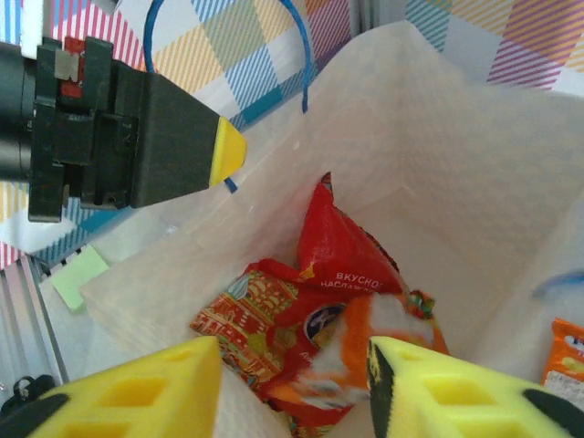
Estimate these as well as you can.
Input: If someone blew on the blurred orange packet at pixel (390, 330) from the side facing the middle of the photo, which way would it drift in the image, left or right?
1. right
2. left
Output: 1
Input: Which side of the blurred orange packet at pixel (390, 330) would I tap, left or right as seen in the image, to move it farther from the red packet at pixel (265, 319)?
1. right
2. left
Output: 2
